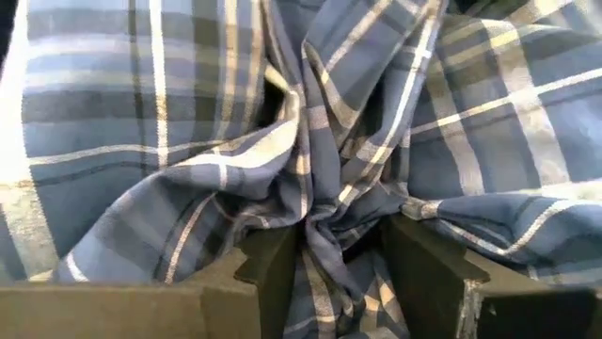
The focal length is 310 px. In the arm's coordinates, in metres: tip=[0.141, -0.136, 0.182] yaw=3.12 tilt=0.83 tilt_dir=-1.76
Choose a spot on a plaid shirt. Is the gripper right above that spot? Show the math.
Plaid shirt: at (324, 247)
Going straight down, the gripper lands at: (331, 225)
Error right in the image ≈ -0.007 m
Error up in the image ≈ -0.012 m
Image right, in the arm's axes = (cos(yaw), sin(yaw)) = (cos(3.12), sin(3.12)) = (-1.000, 0.022)
Image up, in the arm's axes = (-sin(yaw), cos(yaw)) = (-0.022, -1.000)
Move = error right × image right + error up × image up = -0.007 × (-1.000, 0.022) + (-0.012) × (-0.022, -1.000) = (0.007, 0.012) m
Goal = tip + move = (0.141, -0.136) + (0.007, 0.012) = (0.148, -0.124) m
Distance to move = √(0.007² + 0.012²) = 0.014 m
Lined up (within 0.02 m)? 0.014 < 0.02, so yes
